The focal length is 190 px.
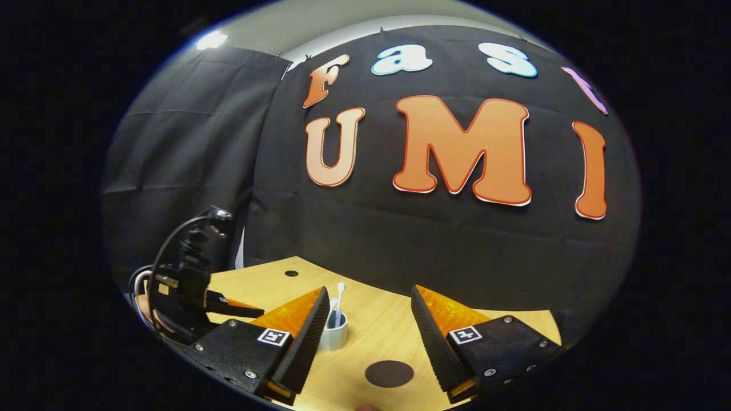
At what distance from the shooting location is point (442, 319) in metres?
0.084

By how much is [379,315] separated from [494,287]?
33.6 cm

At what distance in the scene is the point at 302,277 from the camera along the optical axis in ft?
2.013

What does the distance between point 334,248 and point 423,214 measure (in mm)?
363

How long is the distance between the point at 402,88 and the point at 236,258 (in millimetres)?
1107

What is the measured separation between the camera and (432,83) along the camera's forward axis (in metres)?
0.370

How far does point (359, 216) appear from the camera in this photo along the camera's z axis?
1.885 ft

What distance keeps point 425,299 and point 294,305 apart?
9.5 centimetres

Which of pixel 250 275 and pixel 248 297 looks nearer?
pixel 248 297

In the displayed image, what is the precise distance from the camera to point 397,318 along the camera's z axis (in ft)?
1.386

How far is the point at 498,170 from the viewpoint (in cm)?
32.3

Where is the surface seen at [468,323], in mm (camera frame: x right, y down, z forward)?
(58, 74, 73)

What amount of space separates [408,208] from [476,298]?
37.1 cm

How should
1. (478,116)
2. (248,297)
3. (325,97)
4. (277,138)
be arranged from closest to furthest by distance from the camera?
(478,116)
(248,297)
(325,97)
(277,138)

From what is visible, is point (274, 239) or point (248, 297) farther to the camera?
point (274, 239)

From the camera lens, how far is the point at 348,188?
1.919ft

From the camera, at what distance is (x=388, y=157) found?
1.596 ft

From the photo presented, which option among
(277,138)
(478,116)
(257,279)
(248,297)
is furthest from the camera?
(277,138)

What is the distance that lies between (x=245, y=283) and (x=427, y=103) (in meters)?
0.853

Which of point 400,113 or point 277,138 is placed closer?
point 400,113

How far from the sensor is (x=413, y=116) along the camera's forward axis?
41.8cm

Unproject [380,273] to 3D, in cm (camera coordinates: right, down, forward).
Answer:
(3.9, 23.6, 56.6)

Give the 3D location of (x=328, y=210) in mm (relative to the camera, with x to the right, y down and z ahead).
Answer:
(-146, 2, 650)
